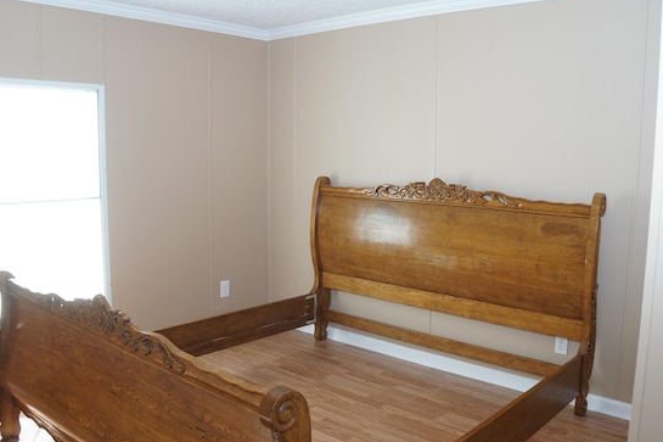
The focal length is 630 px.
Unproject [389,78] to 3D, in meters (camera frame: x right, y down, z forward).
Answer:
(0.39, -0.94, 4.20)

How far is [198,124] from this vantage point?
4.57m

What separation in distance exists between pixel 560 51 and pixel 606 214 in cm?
92

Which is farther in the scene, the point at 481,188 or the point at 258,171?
the point at 258,171

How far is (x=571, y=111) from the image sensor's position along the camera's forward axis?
3408mm

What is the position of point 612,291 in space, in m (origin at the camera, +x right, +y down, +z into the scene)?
(1.50, 0.38, 3.32)

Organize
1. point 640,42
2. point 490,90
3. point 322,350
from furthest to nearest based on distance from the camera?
point 322,350 → point 490,90 → point 640,42

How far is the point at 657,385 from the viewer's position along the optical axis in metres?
1.08

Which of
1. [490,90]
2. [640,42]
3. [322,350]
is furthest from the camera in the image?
[322,350]

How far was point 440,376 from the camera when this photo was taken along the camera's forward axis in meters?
3.93

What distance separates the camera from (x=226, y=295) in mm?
4852

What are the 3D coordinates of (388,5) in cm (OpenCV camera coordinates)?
(36, -135, 397)

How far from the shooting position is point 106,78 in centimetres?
407

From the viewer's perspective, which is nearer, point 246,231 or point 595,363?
point 595,363

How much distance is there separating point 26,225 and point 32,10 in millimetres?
1254

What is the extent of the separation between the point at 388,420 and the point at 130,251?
6.81 feet

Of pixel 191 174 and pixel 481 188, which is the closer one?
pixel 481 188

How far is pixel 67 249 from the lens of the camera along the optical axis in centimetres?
403

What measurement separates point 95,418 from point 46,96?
2.24 meters

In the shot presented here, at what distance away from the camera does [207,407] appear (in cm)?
197

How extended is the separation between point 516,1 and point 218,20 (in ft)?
6.77

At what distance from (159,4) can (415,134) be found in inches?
70.9

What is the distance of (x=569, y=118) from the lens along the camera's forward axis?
341 cm
